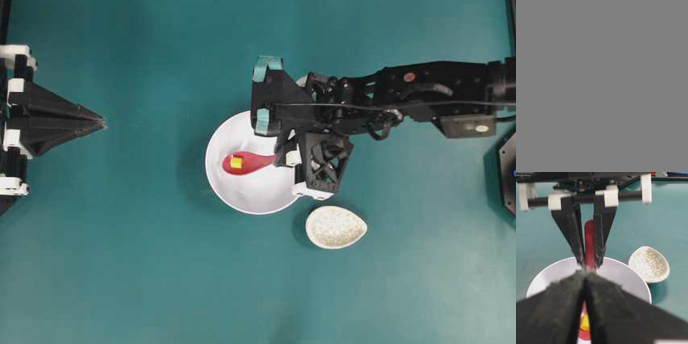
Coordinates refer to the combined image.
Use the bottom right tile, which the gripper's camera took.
(1) Is the spoon handle at <590, 240> more distant from the camera than 650 mm?
Solution: No
(2) Tell me if the bowl at <629, 281> is nearer to the camera than 200 mm.
Solution: No
(3) From this vantage point, how far off is the spot at pixel <640, 224>? In millimetres, please.
Solution: 589 mm
(4) How much more distant than the spot at pixel <603, 329> is the spot at pixel <524, 226>? In millimetres, please.
Solution: 510 mm
(5) Between the spot at pixel <648, 188> and the spot at pixel <629, 214>, which is at greater depth?
Solution: The spot at pixel <629, 214>
(6) What depth would a depth sensor at the camera report for the spot at pixel <526, 236>? In millimetres, please.
Solution: 550 mm
(7) Length of the straight line joining the spoon handle at <590, 240> and the spot at pixel <526, 236>? In millimetres, please.
Solution: 254 mm
